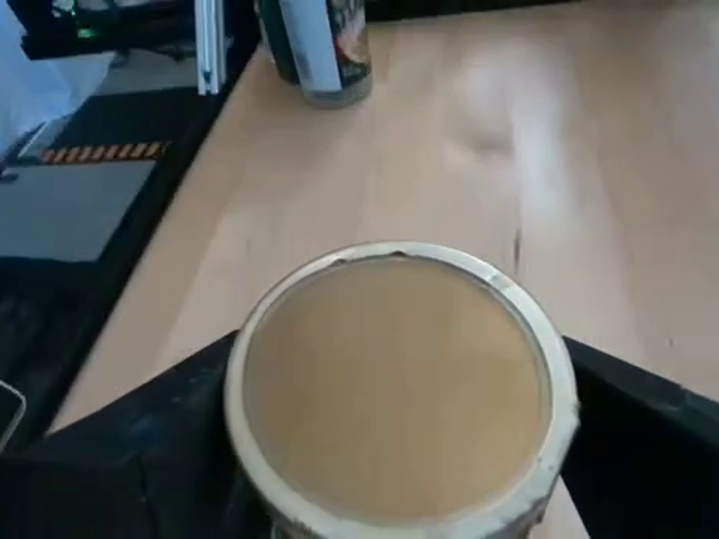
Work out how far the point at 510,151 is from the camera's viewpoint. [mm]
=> The point at 510,151 appears at a camera distance of 315 millimeters.
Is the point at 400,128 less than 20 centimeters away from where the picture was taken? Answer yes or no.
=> No.
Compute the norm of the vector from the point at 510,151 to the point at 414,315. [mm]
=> Taking depth into account, the point at 510,151 and the point at 414,315 are 258 millimeters apart.
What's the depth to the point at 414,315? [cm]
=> The range from the camera to the point at 414,315 is 8.7 centimeters.
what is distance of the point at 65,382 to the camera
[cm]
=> The z-distance from the camera to the point at 65,382 is 25.2 centimeters.
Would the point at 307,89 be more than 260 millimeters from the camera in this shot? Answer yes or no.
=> Yes.
